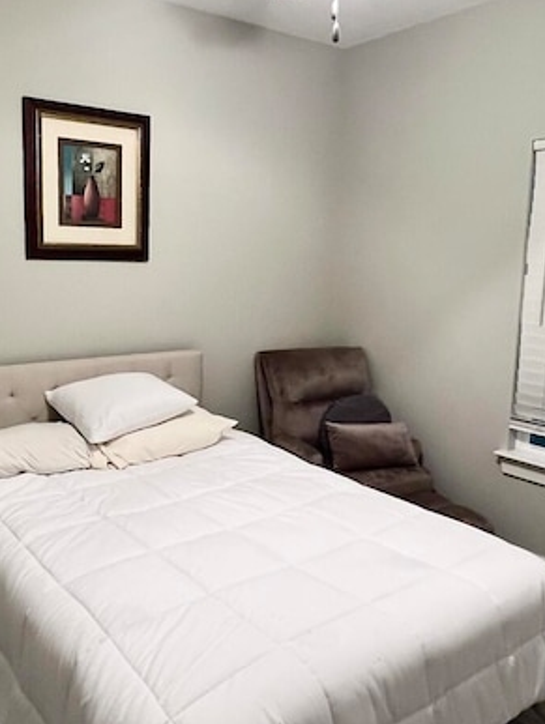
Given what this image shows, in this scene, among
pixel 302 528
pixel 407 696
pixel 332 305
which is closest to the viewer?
pixel 407 696

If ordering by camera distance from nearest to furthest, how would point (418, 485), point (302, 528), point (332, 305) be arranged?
point (302, 528), point (418, 485), point (332, 305)

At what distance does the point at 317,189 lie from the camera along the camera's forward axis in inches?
147

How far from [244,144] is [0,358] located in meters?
1.69

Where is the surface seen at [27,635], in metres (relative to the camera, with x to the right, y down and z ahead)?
(-0.62, 0.68, 1.50)

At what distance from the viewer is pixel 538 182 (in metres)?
2.98

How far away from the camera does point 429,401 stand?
3507 mm

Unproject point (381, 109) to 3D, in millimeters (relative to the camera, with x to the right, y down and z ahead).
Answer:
(574, -1406, 3562)

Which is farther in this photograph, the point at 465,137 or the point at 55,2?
the point at 465,137

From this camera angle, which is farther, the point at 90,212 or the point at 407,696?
the point at 90,212

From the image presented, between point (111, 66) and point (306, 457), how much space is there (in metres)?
2.07

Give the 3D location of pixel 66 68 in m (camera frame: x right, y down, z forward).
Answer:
(-0.92, -1.30, 2.67)

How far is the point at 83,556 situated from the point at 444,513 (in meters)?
1.71

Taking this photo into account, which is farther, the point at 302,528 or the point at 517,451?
the point at 517,451

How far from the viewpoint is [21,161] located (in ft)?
8.52

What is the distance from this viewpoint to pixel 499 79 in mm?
3038

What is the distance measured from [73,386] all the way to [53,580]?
1230 mm

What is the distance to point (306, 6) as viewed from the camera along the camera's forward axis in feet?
9.89

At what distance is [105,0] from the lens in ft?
8.99

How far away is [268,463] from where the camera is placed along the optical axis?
104 inches

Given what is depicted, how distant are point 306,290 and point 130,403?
152 cm

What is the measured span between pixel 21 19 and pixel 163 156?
84cm

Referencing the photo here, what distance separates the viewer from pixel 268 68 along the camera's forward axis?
3380 mm
